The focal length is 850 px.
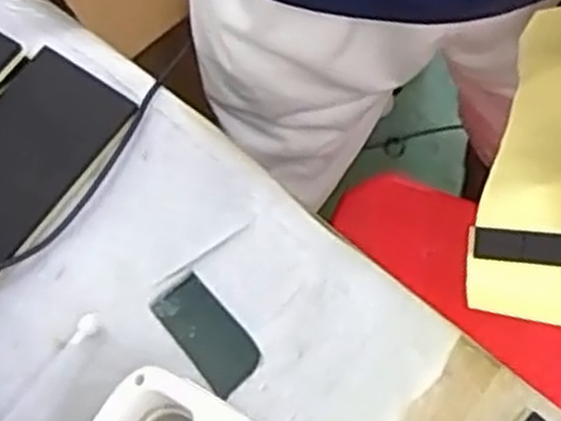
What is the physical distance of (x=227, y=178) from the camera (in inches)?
24.82

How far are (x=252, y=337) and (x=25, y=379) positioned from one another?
154mm

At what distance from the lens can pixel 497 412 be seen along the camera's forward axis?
553 mm

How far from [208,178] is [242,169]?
0.026 meters

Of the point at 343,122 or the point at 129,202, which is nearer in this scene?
the point at 129,202

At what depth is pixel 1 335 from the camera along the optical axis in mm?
592

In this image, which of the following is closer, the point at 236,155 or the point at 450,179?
the point at 236,155

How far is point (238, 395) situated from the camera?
22.24 inches

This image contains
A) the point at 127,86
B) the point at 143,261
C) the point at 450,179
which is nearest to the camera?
the point at 143,261

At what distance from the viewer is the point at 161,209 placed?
0.625 meters

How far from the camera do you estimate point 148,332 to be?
59.9 cm

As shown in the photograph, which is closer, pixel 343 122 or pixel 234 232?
pixel 234 232

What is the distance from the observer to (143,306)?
604mm

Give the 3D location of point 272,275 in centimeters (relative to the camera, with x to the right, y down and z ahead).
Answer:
(-0.5, 4.6, 60.1)

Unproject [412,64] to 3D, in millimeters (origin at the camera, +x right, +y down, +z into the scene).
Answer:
(101, -112, 648)

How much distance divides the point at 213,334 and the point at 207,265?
50mm

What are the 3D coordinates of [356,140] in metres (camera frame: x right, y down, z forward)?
(0.073, -0.067, 0.811)

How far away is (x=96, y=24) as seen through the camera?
0.717 metres

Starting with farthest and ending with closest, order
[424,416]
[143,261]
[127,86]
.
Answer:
1. [127,86]
2. [143,261]
3. [424,416]

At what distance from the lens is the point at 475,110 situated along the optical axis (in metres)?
0.904

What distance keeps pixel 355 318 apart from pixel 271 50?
0.200 m

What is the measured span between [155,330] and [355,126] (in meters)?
0.304

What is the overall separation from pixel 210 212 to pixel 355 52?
0.157 meters
